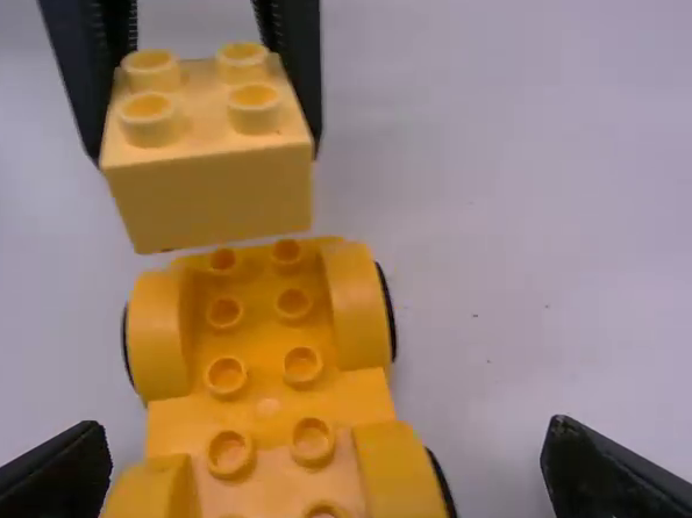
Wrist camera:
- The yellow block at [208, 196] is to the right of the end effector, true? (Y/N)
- N
